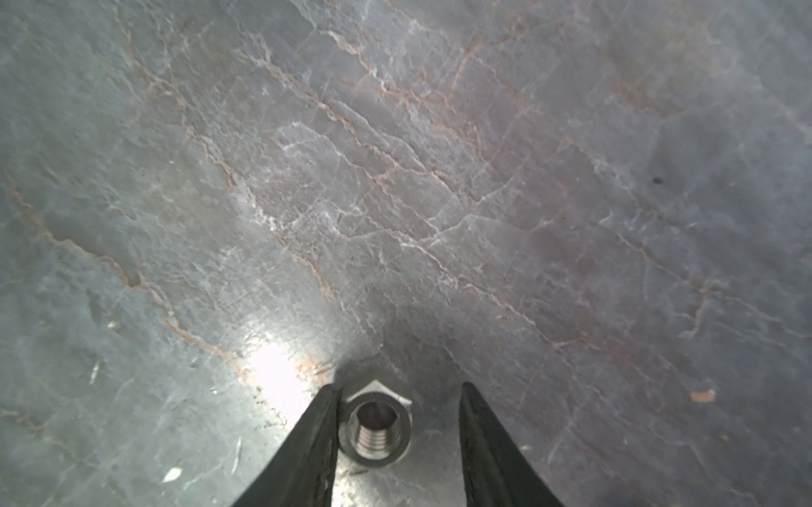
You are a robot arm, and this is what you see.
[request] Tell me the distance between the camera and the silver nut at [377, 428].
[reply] 9.9cm
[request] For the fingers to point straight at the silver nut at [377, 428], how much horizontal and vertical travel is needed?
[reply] left: 0.8cm and down: 1.0cm
